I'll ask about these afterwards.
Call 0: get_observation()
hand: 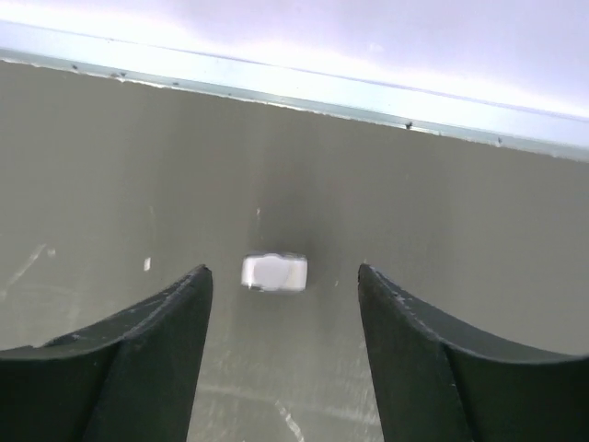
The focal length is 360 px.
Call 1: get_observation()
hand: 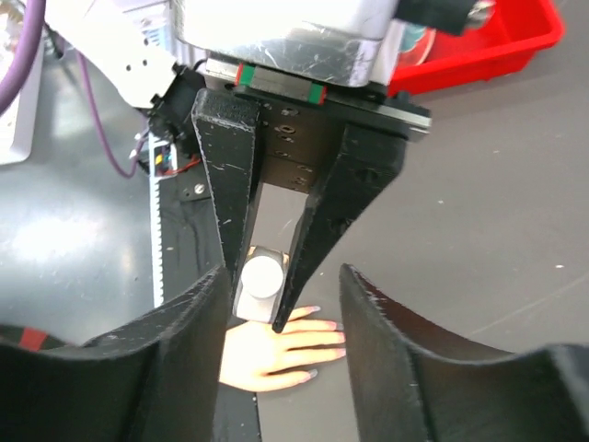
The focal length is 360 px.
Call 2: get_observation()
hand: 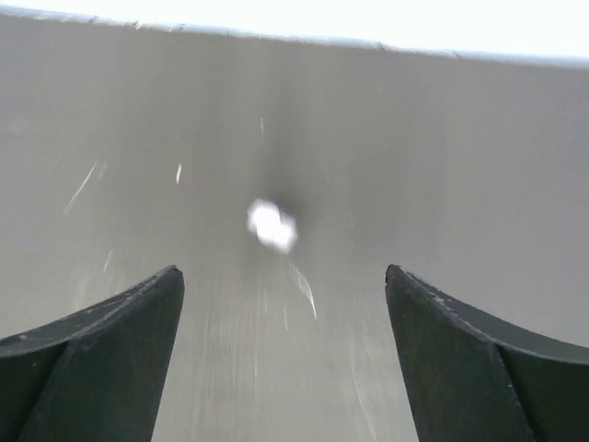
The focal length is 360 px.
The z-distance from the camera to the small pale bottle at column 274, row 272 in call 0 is 184mm.
